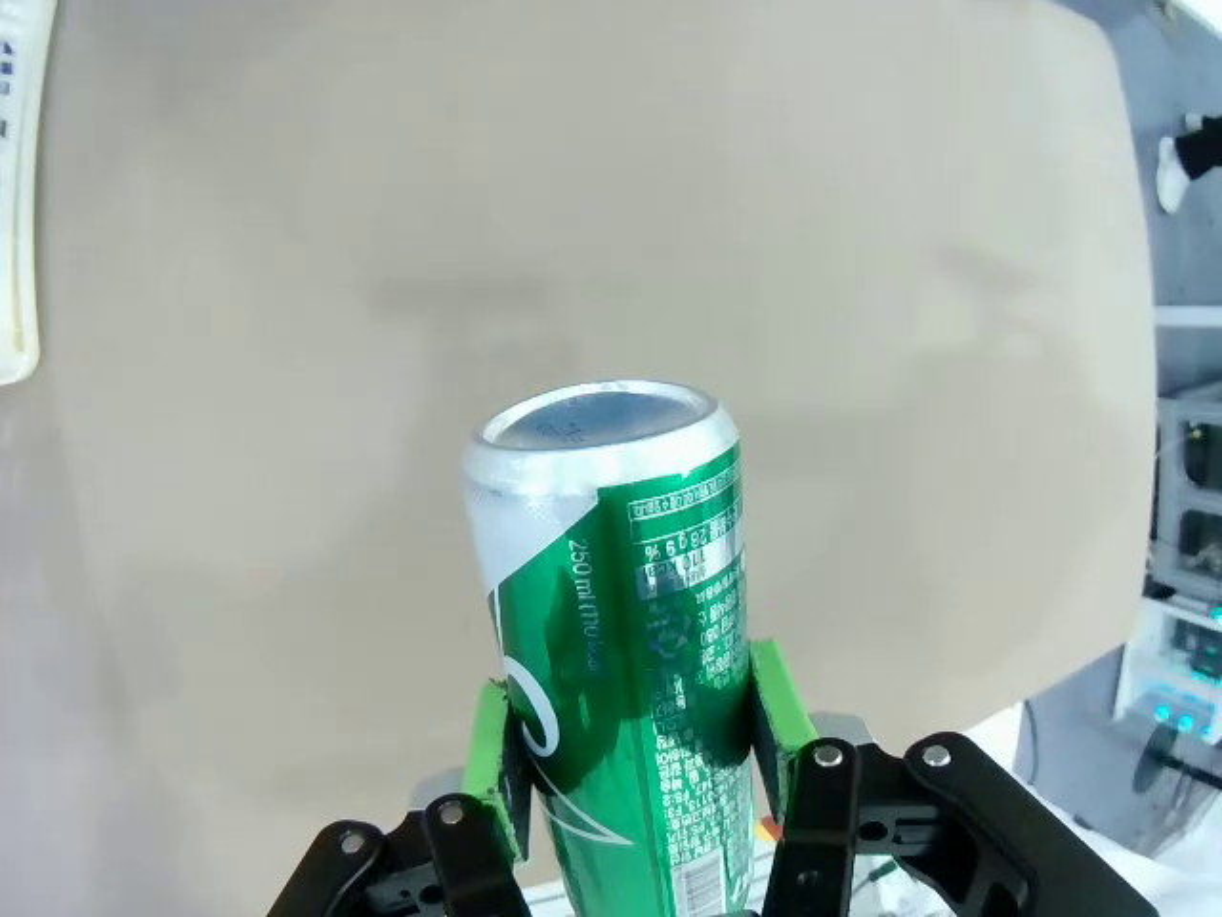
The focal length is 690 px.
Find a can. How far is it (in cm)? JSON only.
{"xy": [604, 486], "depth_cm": 10.4}
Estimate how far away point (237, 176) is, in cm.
26.4
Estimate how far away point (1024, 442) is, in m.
0.46
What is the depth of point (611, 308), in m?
0.34
